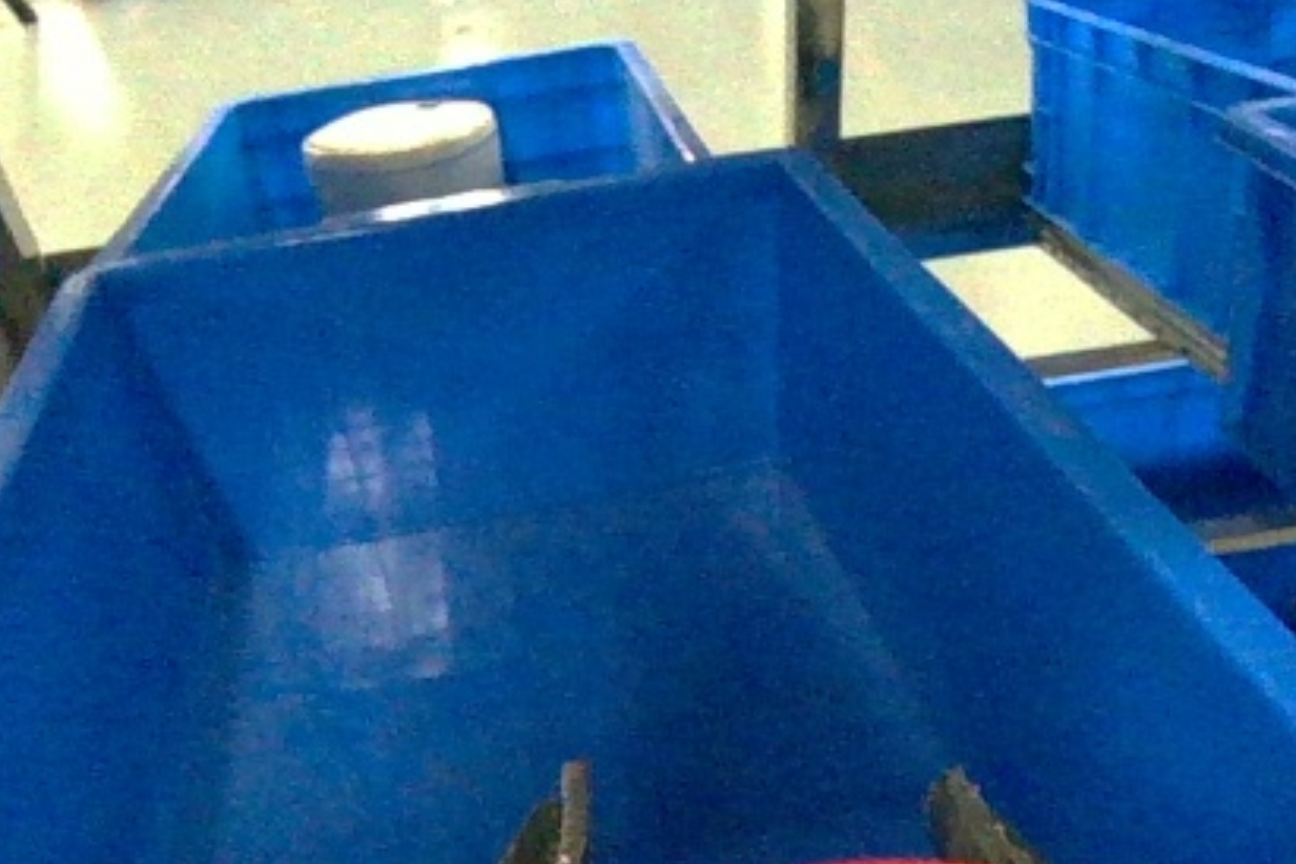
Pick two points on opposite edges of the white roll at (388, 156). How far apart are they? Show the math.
Real size ≈ 13.5 cm
Edge pixels: (311, 173), (500, 134)
Size in the image = √((500 − 311)² + (173 − 134)²) = 193 px
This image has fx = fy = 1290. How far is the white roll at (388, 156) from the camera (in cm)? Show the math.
Depth = focal length × real size / size in the image = 1290 × 13.5 / 193 = 90.2 cm
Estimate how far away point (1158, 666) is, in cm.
32.6
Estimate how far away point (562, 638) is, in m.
0.601
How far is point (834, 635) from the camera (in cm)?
58.1
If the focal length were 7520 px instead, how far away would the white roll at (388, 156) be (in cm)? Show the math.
Depth = focal length × real size / size in the image = 7520 × 13.5 / 193 = 526.0 cm
